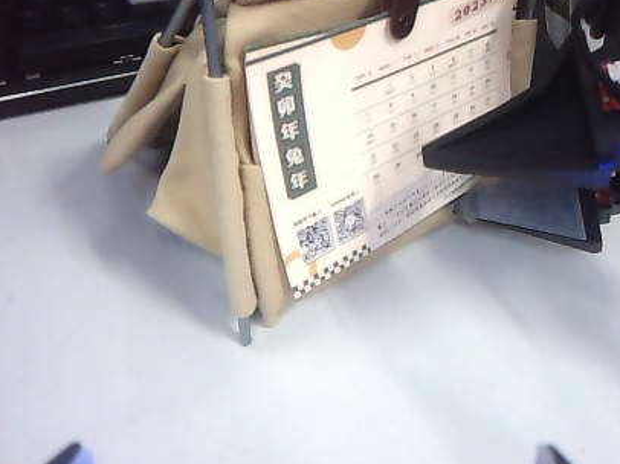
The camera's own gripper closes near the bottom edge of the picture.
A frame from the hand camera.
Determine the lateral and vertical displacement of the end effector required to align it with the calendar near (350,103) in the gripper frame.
0.5 centimeters to the left / 4.2 centimeters down.
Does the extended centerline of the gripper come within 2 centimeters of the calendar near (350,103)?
No.
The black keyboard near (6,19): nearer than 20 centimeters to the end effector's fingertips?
No.
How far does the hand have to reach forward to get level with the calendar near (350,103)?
About 22.2 centimeters.
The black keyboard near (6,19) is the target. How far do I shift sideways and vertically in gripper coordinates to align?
19.4 centimeters to the left / 2.8 centimeters down.
